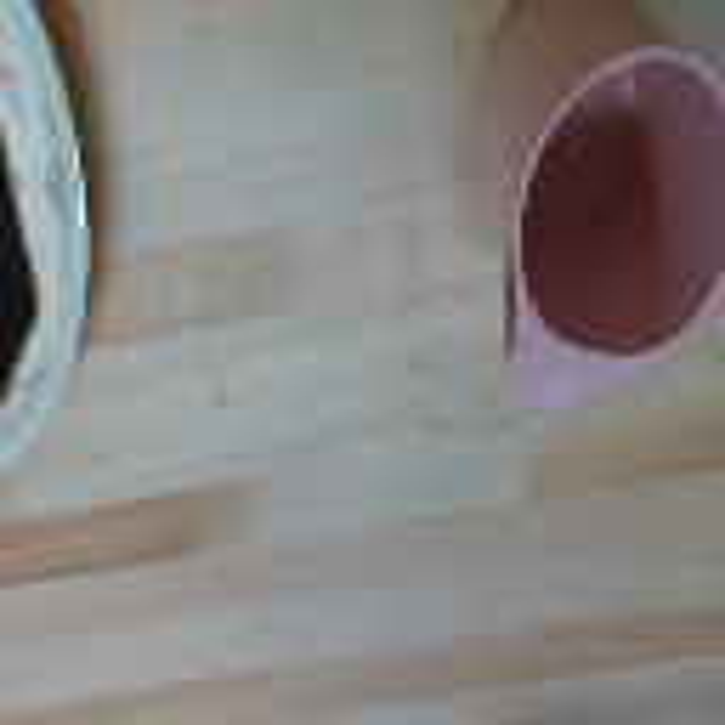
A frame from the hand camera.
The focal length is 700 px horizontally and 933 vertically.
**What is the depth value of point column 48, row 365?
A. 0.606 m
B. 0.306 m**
B

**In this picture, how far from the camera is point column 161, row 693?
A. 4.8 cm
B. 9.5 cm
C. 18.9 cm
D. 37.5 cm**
D

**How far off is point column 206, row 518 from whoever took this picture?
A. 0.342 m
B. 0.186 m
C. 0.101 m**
A

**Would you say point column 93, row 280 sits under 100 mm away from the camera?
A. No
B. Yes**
A

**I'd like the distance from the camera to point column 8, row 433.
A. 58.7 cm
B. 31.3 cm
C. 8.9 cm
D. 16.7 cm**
B

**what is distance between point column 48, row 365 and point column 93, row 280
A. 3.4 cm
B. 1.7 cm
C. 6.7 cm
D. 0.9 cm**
A

